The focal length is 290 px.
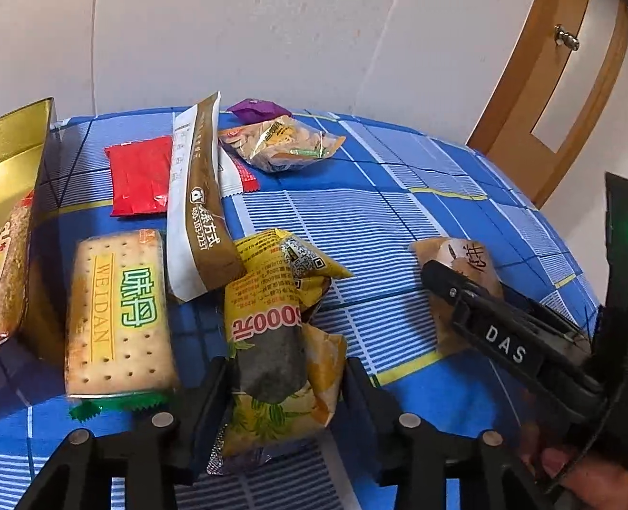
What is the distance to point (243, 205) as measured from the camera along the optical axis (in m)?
0.202

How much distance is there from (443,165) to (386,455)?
16.42 inches

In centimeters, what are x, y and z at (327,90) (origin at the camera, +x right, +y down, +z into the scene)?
(2.7, -25.9, 40.8)

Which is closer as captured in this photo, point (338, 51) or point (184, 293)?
point (184, 293)

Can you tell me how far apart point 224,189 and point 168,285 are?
0.292ft

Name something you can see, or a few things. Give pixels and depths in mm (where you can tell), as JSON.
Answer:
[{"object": "yellow snack packet", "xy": [280, 334], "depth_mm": 102}, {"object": "purple packet", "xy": [256, 108], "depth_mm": 266}, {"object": "red wrapper", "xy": [140, 182], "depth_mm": 167}, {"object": "brown-and-white sachet", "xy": [197, 206], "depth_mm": 139}, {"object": "clear-wrapped snack", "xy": [282, 144]}, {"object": "WEIDAN cracker pack", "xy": [118, 315], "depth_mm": 102}]

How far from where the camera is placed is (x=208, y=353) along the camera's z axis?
0.124m

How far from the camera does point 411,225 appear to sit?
0.248m

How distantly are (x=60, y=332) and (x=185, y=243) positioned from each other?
7.2 cm

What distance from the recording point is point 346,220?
0.221 m

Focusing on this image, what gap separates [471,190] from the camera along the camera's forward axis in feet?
1.215

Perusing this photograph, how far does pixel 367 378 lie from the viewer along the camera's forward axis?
0.096 metres

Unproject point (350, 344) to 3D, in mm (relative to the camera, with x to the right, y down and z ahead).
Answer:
(20, 47, 151)

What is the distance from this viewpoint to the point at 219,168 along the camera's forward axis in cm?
19.2

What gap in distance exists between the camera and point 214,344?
128 millimetres

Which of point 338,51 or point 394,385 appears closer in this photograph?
point 394,385

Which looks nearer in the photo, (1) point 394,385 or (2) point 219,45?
(1) point 394,385

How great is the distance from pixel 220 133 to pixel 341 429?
241 millimetres
